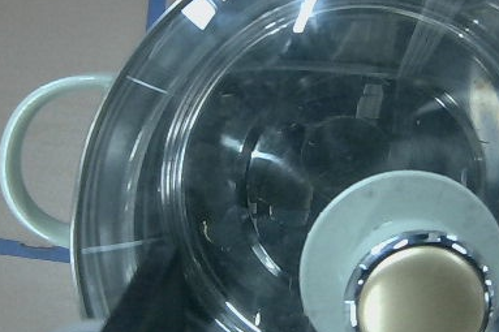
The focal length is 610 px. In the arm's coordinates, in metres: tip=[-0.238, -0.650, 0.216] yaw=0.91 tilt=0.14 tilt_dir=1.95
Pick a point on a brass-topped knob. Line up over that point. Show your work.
Brass-topped knob: pixel (420, 294)
Going straight down, the gripper lands at: (354, 238)
Gap right in the image ≈ 0.017 m
Gap up in the image ≈ -0.014 m
Image right, in the arm's axes = (cos(yaw), sin(yaw)) = (cos(0.91), sin(0.91)) = (0.614, 0.790)
Image up, in the arm's axes = (-sin(yaw), cos(yaw)) = (-0.790, 0.614)
Move = gap right · image right + gap up · image up = 0.017 · (0.614, 0.790) + (-0.014) · (-0.790, 0.614) = (0.021, 0.005) m
Target = tip + move = (-0.238, -0.650) + (0.021, 0.005) = (-0.217, -0.645) m
Length of the move = √(0.021² + 0.005²) = 0.022 m
Lined up before moving (within 0.02 m)? 0.022 ≥ 0.02, so no
